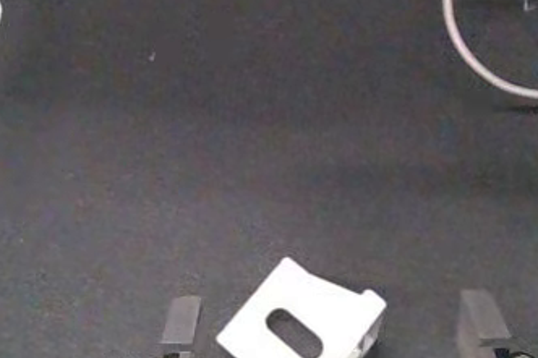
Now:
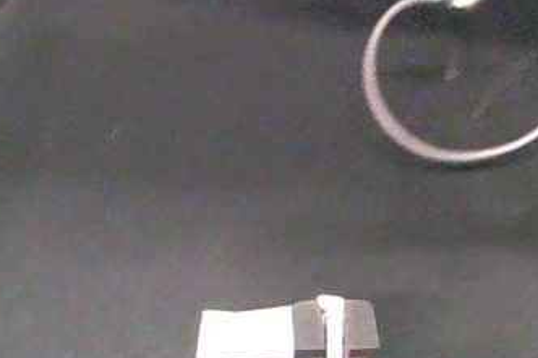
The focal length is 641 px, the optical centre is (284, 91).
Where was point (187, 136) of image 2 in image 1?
[232, 64]
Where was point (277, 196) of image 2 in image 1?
[331, 133]
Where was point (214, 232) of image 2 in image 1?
[262, 168]
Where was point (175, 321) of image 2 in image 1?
[217, 261]
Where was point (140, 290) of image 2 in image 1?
[180, 227]
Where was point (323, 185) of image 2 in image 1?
[382, 122]
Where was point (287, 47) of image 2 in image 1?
out of view
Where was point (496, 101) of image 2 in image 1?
out of view
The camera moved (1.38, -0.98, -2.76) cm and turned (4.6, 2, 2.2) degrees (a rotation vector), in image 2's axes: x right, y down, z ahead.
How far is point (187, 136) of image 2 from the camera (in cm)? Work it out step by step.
In image 1: (232, 64)
Lens distortion: small
With the camera's turn undone = (232, 64) rotated by (-4.6, -2, -2.2) degrees = (209, 118)
Disparity in x = 209 − 187 = 22 px
Pixels from centre = 209 − 284 = -75 px
Depth = (focal length × move right − pixels from centre × move ahead) / disparity = (641 × 1.38 − (-75) × (-2.76)) / 22 = (884.58 − 207) / 22 = 677.58 / 22 = 30.8 cm
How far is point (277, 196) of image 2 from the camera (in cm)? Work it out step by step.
In image 1: (331, 133)
Lens distortion: small
With the camera's turn undone = (331, 133) rotated by (-4.6, -2, -2.2) degrees = (311, 184)
Disparity in x = 311 − 277 = 34 px
Pixels from centre = 311 − 284 = 27 px
Depth = (focal length × move right − pixels from centre × move ahead) / disparity = (641 × 1.38 − 27 × (-2.76)) / 34 = (884.58 − (-74.52)) / 34 = 959.1 / 34 = 28.2 cm
